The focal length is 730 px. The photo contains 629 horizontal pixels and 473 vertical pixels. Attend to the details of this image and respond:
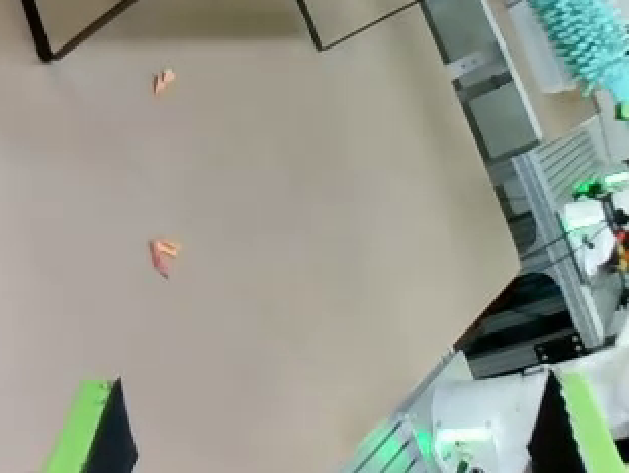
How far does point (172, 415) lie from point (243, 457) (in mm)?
76

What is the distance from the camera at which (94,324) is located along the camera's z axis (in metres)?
0.470

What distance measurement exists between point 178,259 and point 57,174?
120mm

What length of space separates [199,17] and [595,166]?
8.778 feet

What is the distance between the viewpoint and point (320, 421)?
2.089 feet

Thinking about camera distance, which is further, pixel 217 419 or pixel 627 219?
pixel 627 219

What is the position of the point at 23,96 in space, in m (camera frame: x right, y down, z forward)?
(-0.203, -0.097, 0.475)

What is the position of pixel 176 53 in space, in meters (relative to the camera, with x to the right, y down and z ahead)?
(-0.123, -0.164, 0.631)

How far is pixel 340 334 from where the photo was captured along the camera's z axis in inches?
27.72

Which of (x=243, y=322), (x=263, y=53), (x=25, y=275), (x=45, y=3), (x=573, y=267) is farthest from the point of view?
(x=573, y=267)

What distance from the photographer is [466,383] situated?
45.08 inches

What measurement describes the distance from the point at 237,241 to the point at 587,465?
0.523 m

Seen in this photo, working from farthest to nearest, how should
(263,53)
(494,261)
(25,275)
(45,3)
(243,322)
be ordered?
(494,261) > (263,53) > (243,322) > (45,3) > (25,275)

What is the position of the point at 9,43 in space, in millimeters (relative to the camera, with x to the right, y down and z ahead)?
(-218, -137, 477)

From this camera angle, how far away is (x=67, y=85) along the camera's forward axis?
514 mm

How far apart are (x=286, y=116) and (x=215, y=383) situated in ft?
1.031

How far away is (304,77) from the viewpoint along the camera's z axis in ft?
2.643

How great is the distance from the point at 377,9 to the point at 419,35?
0.147 metres

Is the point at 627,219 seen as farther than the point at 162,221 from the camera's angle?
Yes

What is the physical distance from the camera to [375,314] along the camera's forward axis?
769 mm

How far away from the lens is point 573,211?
2.276 m

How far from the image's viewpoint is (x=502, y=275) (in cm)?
112.2

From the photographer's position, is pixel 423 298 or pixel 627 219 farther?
pixel 627 219
